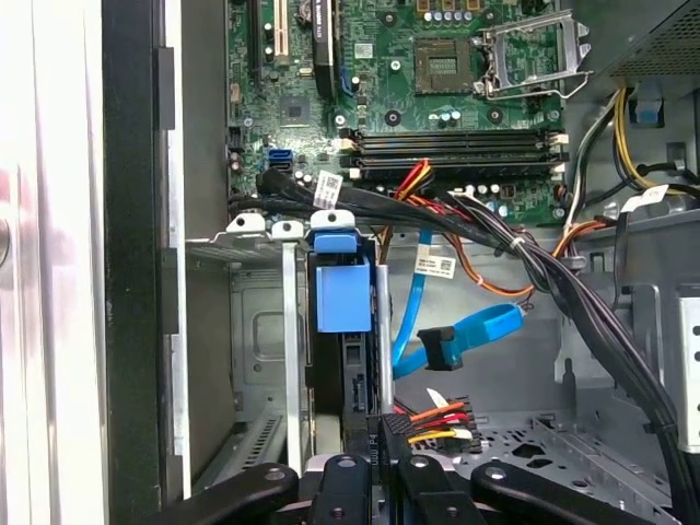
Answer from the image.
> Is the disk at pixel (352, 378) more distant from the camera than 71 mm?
yep
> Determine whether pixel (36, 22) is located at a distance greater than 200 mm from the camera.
yep
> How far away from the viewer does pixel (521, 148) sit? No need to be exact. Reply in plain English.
Depth: 309 mm.
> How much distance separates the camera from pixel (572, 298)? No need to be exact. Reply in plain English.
Estimated at 227 mm.
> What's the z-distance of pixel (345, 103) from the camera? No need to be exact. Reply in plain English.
Estimated at 318 mm.
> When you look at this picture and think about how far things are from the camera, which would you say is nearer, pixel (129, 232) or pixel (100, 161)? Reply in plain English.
Pixel (129, 232) is in front.
